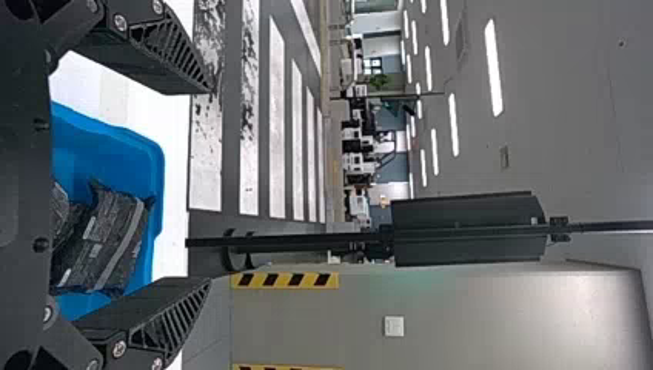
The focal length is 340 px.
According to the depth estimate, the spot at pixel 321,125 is 6.7 metres from the camera.
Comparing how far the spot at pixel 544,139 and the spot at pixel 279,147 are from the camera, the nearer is the spot at pixel 544,139.
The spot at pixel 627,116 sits 2.1 metres from the camera.
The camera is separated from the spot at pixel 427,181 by 8.6 metres.
